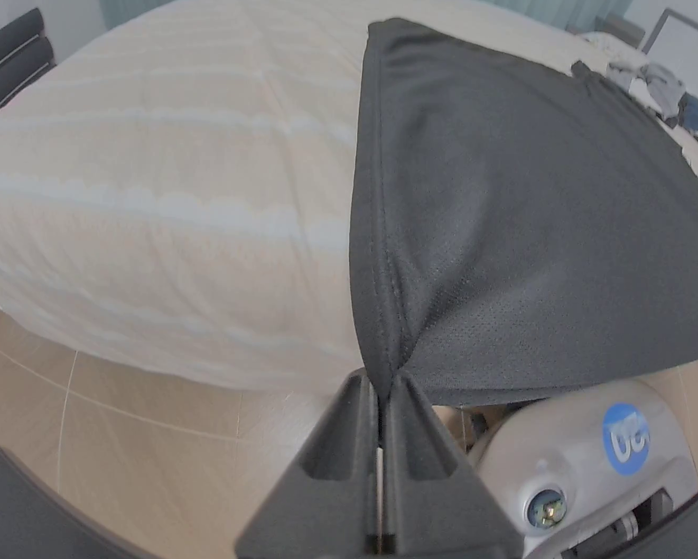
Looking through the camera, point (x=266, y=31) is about 243 mm away.
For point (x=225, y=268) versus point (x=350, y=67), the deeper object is point (x=350, y=67).
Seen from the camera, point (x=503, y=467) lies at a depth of 238 mm.
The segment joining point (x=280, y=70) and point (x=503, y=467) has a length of 445 mm.
